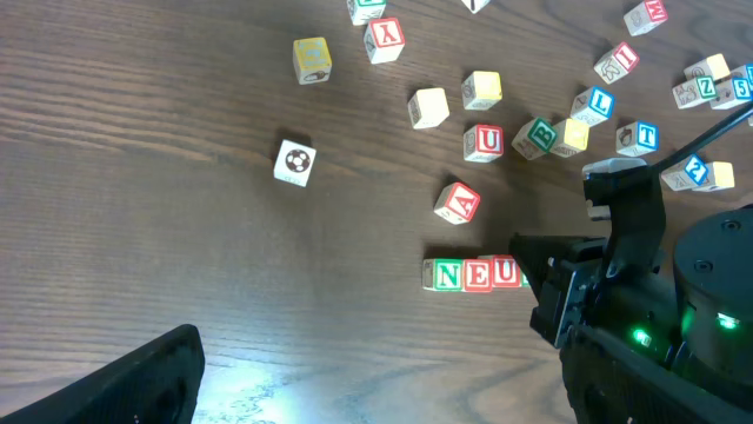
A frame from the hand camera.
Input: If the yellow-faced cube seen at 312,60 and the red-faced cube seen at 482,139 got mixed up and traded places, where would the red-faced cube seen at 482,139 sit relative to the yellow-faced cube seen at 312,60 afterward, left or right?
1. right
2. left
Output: 2
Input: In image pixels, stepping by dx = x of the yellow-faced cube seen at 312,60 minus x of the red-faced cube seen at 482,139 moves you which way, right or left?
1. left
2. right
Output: 1
